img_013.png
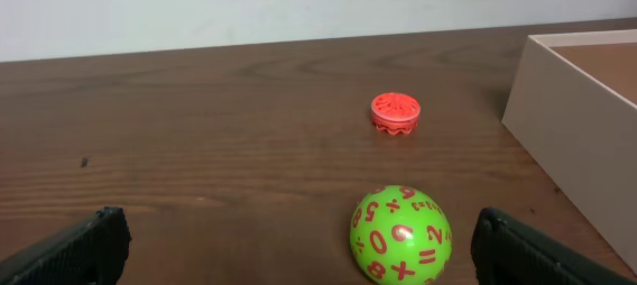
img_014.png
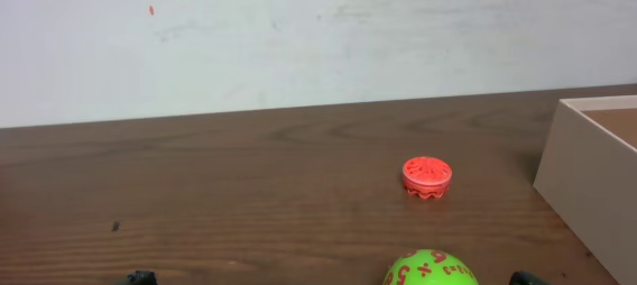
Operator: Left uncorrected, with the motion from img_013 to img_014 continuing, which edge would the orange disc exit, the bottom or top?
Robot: bottom
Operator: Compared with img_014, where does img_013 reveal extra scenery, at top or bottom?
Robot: bottom
